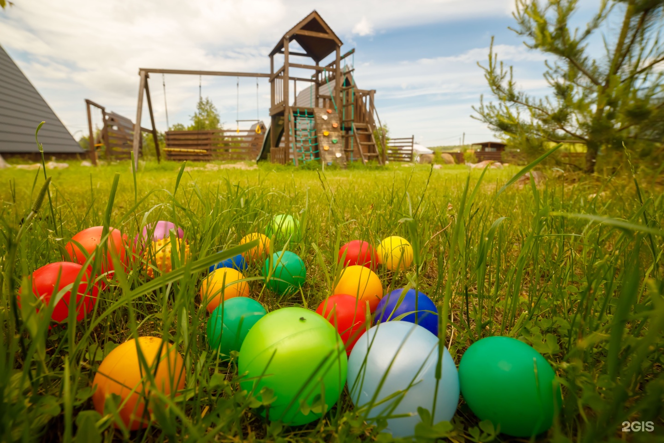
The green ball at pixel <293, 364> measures 8.0 cm across.
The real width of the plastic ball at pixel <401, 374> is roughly 7.6 cm.
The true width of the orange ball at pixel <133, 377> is 7.1 cm.
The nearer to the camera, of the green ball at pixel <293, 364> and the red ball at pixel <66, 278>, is the green ball.
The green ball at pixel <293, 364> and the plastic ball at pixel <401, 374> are 7.9 cm apart.
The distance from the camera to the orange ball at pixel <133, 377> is 28.5 cm.
